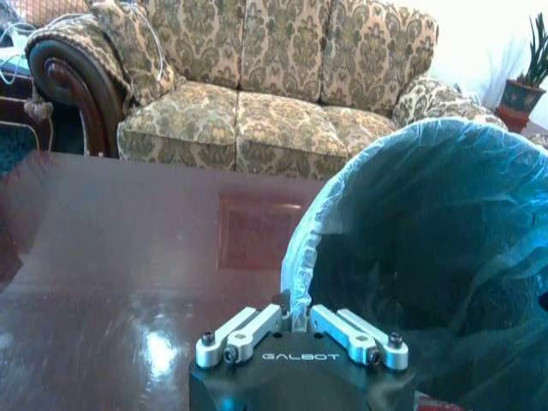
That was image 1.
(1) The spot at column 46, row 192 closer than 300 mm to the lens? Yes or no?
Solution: No.
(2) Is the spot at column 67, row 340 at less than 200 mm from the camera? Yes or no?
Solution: No.
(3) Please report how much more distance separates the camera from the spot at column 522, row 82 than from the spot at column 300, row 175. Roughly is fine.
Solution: 744 mm.
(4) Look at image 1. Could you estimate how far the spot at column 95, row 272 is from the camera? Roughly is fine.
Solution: 558 mm.
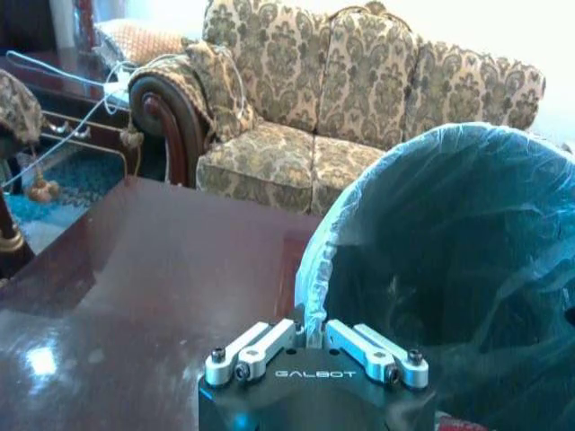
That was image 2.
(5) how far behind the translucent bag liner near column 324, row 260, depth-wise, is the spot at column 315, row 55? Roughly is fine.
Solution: 1526 mm.
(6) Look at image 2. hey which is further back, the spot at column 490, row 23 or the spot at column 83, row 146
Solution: The spot at column 490, row 23.
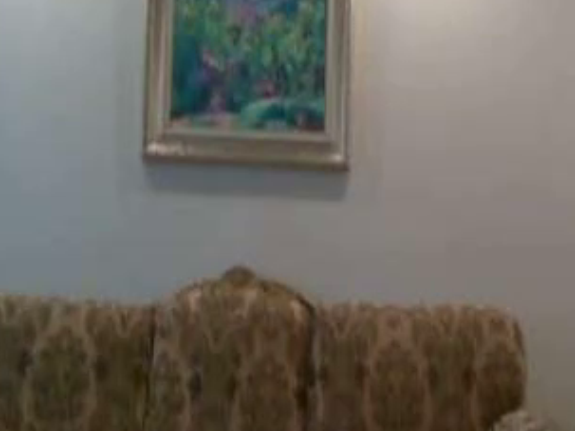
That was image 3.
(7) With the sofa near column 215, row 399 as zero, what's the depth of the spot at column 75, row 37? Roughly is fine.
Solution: 490 mm.
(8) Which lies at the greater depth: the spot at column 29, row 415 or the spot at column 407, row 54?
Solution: The spot at column 407, row 54.
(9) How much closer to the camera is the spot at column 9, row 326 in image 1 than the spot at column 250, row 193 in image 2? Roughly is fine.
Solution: 856 mm.
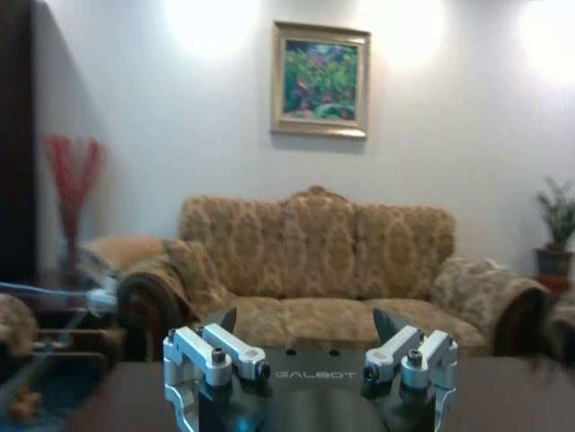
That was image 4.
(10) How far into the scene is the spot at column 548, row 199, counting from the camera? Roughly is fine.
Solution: 2540 mm.
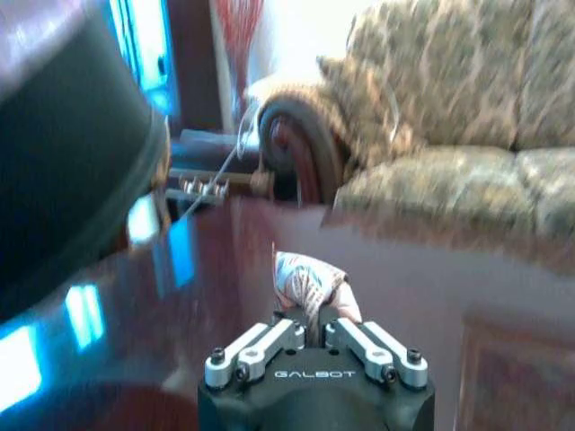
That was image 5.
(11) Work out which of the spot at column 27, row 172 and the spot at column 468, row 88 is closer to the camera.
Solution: The spot at column 27, row 172.
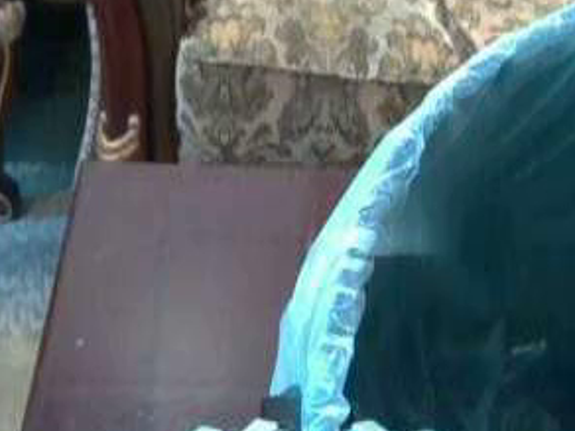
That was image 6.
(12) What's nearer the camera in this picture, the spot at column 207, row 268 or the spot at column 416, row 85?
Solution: The spot at column 207, row 268.
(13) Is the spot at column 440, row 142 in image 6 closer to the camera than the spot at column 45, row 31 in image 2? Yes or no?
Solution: Yes.
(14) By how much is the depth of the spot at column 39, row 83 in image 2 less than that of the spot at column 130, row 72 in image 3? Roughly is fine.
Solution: 1147 mm.
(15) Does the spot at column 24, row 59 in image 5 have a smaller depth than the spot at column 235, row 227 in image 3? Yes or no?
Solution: Yes.
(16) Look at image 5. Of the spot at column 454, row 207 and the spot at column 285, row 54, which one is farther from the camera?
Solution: The spot at column 285, row 54.
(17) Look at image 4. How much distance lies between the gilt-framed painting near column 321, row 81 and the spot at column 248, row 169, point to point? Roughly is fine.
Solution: 803 mm.
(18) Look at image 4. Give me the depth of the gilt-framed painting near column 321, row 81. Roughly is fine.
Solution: 2371 mm.
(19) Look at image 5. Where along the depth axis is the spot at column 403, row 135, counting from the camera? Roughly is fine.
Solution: 1135 mm.
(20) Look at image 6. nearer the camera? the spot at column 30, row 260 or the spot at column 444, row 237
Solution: The spot at column 444, row 237.
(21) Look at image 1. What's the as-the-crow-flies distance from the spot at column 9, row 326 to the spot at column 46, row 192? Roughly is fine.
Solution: 362 mm.
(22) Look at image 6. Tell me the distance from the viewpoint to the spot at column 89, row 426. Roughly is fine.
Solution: 530 mm.
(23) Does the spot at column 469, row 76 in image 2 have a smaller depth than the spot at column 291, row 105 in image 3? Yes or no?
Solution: Yes.
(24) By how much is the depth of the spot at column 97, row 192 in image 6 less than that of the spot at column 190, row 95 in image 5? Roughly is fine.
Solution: 1375 mm.
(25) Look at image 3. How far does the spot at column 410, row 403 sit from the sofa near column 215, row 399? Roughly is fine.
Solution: 648 mm.
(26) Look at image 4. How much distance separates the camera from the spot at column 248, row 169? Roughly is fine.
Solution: 2356 mm.
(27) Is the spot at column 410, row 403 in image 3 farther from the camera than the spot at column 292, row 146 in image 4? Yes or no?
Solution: No.
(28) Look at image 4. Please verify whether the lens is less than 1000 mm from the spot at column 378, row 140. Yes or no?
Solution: No.
